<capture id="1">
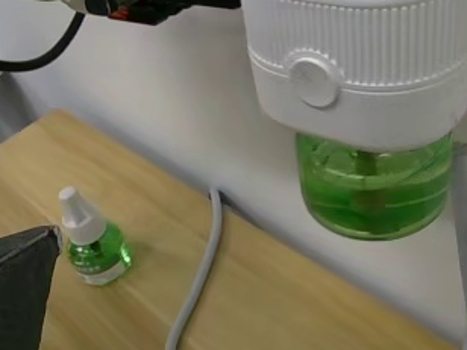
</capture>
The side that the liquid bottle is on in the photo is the left.
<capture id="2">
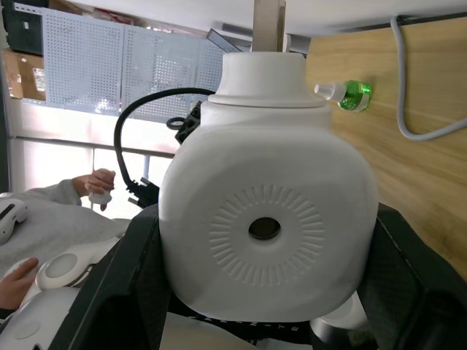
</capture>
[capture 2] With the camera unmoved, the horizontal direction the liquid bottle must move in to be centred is left.
